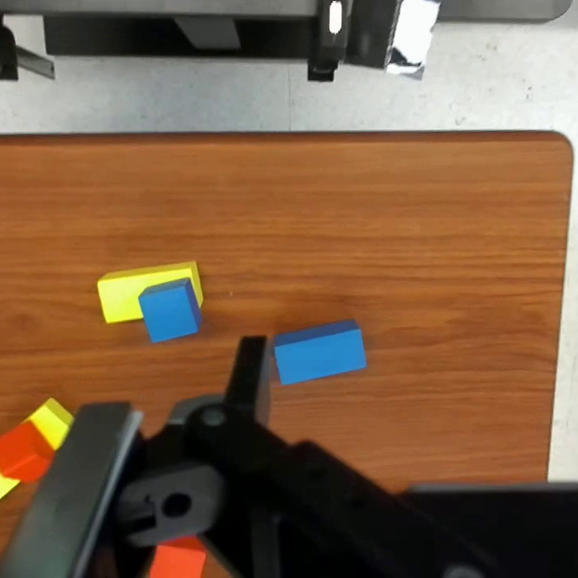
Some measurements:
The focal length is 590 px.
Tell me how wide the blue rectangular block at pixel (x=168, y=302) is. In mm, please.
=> It's about 32 mm across.
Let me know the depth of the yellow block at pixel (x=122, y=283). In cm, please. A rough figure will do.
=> Approximately 37 cm.
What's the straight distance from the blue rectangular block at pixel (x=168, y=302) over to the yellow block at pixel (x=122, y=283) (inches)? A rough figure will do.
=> Straight line: 2 in.
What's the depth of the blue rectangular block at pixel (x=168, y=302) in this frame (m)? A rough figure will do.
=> I'd estimate 0.35 m.
